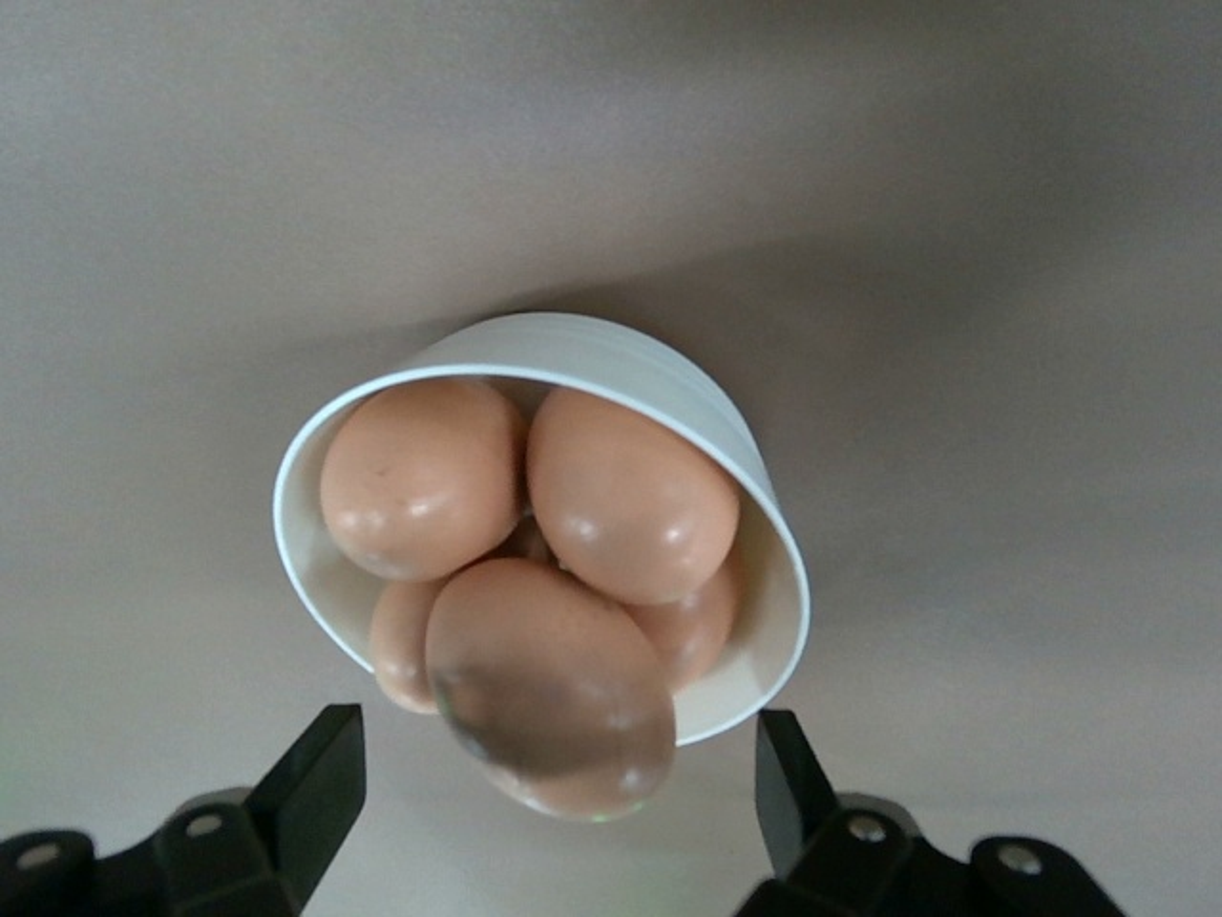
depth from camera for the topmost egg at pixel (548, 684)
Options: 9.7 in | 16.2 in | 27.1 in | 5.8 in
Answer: 5.8 in
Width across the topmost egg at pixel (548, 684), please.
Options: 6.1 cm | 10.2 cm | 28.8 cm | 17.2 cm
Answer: 6.1 cm
